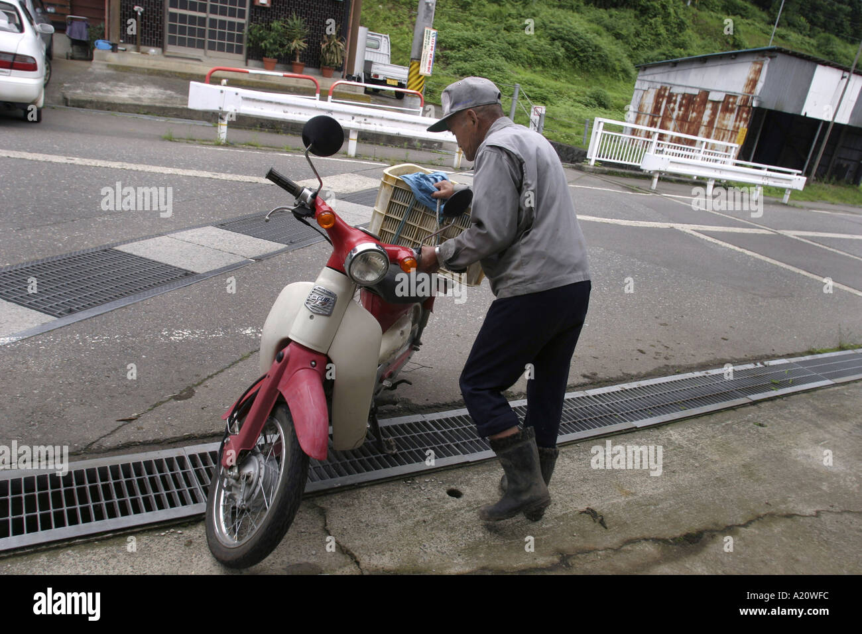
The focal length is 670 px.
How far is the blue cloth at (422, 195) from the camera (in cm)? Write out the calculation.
Edge pixels: (399, 177), (446, 177)
Actual span ≈ 22.9 cm
Apparent span = 446 − 399 = 47 px
Depth = focal length × actual span / apparent span = 670 × 22.9 / 47 = 326.4 cm
